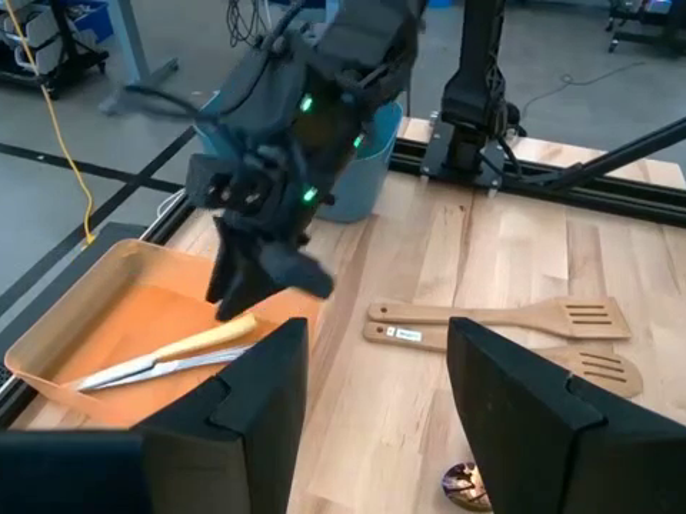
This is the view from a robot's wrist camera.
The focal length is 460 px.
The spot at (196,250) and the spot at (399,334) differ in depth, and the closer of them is the spot at (399,334).
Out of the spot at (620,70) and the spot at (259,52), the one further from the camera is the spot at (620,70).
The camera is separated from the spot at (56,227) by 75 in.
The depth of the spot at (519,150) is 32 in.
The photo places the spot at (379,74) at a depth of 14 in.
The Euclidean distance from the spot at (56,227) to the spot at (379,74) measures 77 in.
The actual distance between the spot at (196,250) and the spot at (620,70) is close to 142 in.
